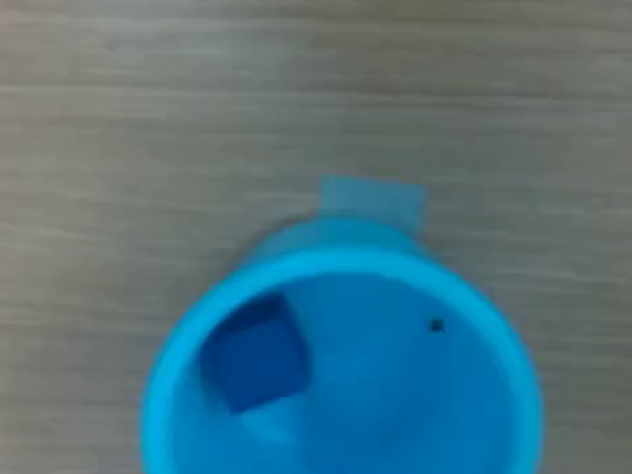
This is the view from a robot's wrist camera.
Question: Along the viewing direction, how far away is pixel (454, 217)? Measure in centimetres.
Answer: About 26.3 centimetres.

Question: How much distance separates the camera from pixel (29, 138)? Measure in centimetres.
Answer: About 25.5 centimetres.

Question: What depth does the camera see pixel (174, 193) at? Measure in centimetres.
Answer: About 26.0 centimetres.

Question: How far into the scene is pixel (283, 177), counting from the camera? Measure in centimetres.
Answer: About 25.9 centimetres.

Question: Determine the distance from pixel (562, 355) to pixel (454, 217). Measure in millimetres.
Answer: About 62 millimetres.

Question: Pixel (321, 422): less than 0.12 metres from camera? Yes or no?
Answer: No.

